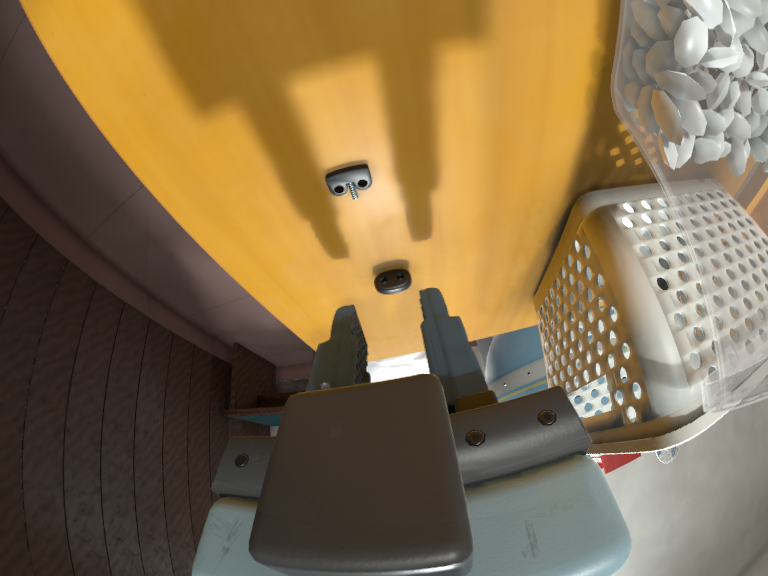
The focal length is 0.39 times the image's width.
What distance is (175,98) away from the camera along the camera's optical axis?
0.07 meters

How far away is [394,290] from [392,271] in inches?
0.47

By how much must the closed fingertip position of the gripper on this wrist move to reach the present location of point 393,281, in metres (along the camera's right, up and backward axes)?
(0.001, 0.020, -0.014)

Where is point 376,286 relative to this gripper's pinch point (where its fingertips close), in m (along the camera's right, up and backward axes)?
(-0.009, 0.017, -0.015)

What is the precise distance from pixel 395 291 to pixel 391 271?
0.040 ft

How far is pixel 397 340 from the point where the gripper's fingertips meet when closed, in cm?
12.3

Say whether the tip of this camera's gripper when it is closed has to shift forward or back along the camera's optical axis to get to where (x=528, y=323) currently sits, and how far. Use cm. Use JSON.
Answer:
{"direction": "forward", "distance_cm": 13.6}

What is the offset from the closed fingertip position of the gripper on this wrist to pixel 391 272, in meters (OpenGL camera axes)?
(0.000, 0.025, -0.018)

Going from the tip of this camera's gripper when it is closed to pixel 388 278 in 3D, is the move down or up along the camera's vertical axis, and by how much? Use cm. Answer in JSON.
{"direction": "up", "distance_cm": 2.2}

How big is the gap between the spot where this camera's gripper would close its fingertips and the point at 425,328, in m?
0.04

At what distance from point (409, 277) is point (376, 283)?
1.9 cm

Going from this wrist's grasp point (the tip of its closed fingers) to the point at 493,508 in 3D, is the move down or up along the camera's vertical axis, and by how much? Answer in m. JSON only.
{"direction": "down", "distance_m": 0.025}

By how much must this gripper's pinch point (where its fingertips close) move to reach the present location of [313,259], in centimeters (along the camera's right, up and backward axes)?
(-4.2, 3.2, -0.2)

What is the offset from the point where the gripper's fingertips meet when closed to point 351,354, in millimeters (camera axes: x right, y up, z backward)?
(-17, -10, 40)

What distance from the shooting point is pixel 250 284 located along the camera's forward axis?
0.557ft

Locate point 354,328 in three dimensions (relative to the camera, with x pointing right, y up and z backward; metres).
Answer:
(-0.014, -0.019, -0.139)

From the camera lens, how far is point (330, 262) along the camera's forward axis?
0.536 ft

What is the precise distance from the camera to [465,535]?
0.088 feet

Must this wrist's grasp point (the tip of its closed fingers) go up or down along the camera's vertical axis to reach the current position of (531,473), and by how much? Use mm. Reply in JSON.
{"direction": "down", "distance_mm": 22}

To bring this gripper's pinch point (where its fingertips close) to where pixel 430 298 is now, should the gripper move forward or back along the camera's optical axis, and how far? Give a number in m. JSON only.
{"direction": "back", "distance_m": 0.019}
